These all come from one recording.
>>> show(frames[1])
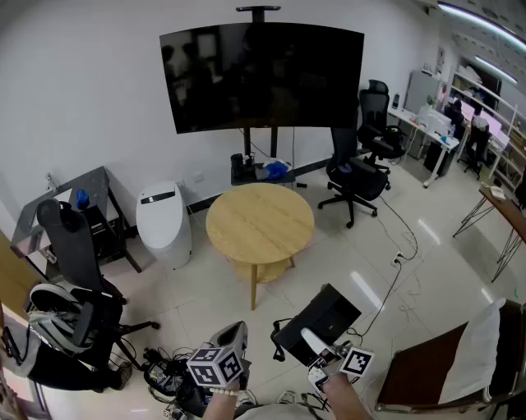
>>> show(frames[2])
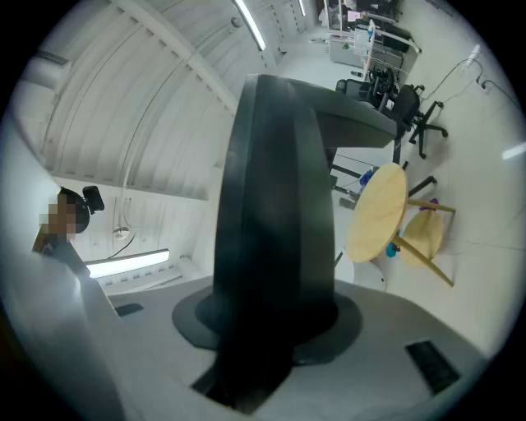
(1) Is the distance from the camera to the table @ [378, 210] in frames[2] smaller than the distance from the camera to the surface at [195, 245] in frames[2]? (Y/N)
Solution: Y.
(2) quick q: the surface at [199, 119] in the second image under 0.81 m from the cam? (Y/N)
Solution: N.
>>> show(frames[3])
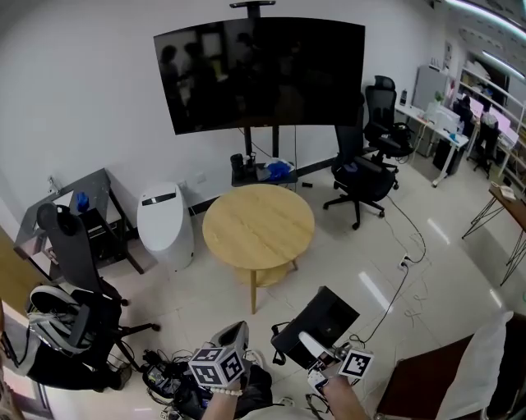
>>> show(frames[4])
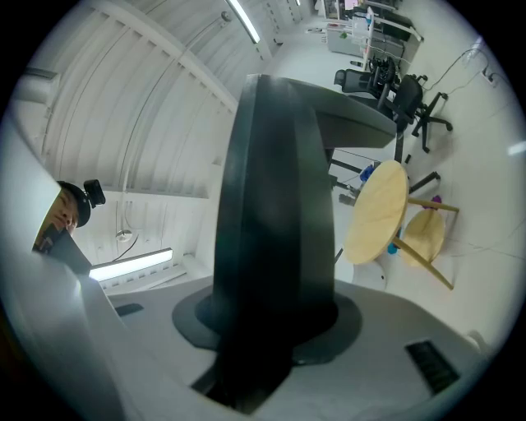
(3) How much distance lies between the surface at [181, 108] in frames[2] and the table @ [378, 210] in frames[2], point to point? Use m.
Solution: Approximately 2.11 m.
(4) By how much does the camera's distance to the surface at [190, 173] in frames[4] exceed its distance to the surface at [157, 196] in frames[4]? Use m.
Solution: Approximately 0.46 m.
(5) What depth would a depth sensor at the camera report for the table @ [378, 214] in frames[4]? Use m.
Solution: Approximately 0.44 m.
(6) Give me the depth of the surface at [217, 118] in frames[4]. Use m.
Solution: Approximately 1.65 m.
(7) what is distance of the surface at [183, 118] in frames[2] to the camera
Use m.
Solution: Approximately 1.20 m.
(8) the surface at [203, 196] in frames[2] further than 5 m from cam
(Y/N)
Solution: N.
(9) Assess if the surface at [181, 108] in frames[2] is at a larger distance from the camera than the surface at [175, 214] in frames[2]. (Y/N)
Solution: N.
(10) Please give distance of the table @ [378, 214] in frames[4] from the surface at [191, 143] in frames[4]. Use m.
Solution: Approximately 2.11 m.
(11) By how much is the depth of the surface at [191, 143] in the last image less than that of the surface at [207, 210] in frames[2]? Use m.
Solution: 0.54 m.
